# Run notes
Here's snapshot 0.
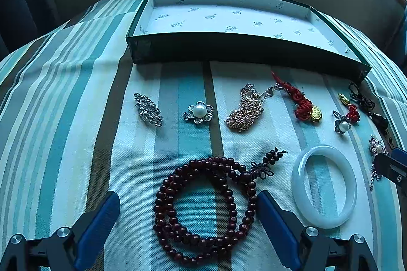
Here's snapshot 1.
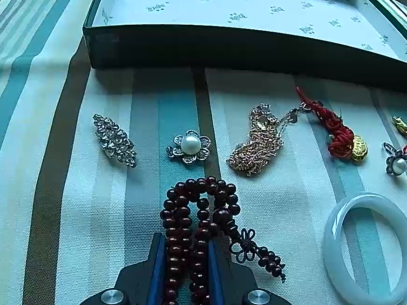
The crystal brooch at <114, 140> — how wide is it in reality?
1.6 cm
